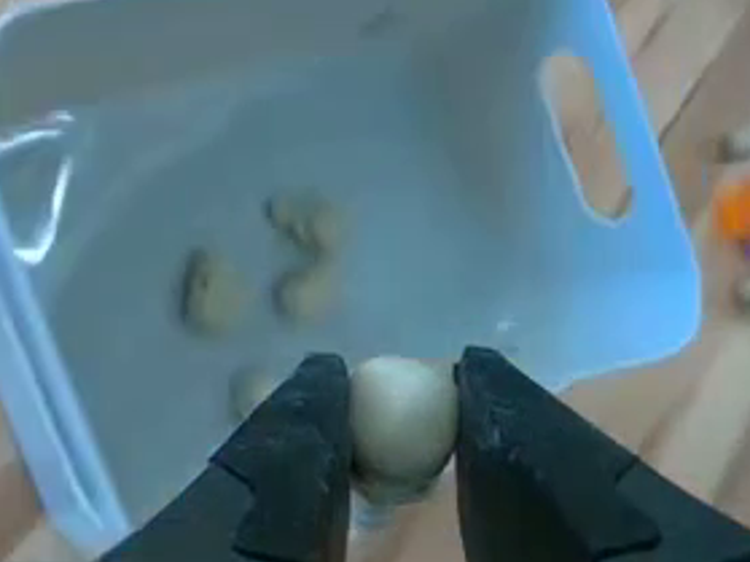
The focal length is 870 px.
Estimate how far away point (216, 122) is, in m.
0.27
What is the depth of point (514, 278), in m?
0.32
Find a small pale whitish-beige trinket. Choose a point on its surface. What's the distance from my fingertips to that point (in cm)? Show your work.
Where the fingertips would meet: at (400, 399), depth ≈ 11.0 cm
Small pale whitish-beige trinket: at (393, 415), depth ≈ 9.8 cm
Ahead = object depth - fingertip depth = 9.8 - 11.0 = -1.2 cm
Right of the fingertips ≈ -0.2 cm
Down from the fingertips ≈ 0.0 cm
Straight-line distance = √(ahead² + right² + down²) = √((-1.2)² + (-0.2)² + 0.0²) = 1.2 cm
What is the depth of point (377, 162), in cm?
30.7
